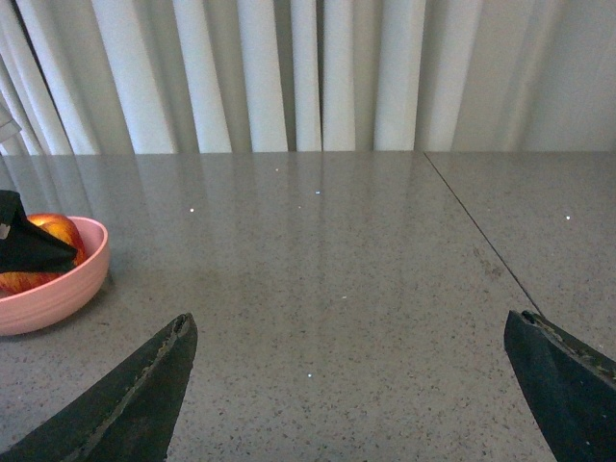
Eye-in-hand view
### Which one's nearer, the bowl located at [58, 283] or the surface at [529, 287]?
bowl located at [58, 283]

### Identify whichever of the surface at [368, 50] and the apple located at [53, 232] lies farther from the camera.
surface at [368, 50]

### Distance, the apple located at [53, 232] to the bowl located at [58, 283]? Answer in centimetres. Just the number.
7.5

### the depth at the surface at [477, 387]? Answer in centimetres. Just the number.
27.0

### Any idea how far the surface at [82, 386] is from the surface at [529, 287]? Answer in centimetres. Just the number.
39.2

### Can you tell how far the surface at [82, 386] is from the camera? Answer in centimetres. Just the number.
27.4

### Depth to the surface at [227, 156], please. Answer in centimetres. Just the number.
69.7

